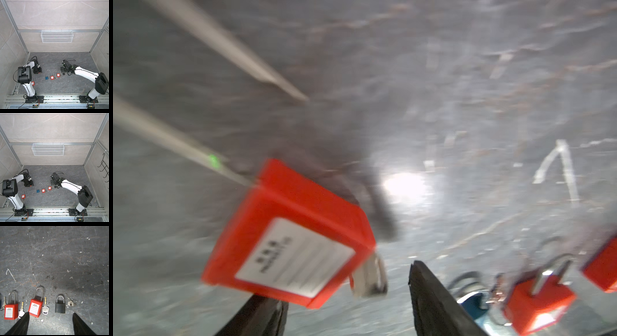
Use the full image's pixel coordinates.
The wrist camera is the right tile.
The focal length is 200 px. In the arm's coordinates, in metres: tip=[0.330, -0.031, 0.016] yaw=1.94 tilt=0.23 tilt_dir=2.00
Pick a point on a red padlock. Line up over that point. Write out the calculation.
Red padlock: pixel (289, 235)
Going straight down, the gripper lands at: (345, 261)
Error right in the picture ≈ -0.021 m
Error up in the picture ≈ 0.043 m
Picture right, in the arm's axes = (cos(yaw), sin(yaw)) = (cos(1.94), sin(1.94)) = (-0.361, 0.933)
Picture up, in the arm's axes = (-sin(yaw), cos(yaw)) = (-0.933, -0.361)
Move = error right * picture right + error up * picture up = -0.021 * (-0.361, 0.933) + 0.043 * (-0.933, -0.361) = (-0.033, -0.035) m
Goal = tip + move = (0.330, -0.031) + (-0.033, -0.035) = (0.297, -0.066) m
Length of the move = sqrt((-0.033)^2 + (-0.035)^2) = 0.048 m
Lined up before moving (within 0.02 m)? 0.048 >= 0.02, so no
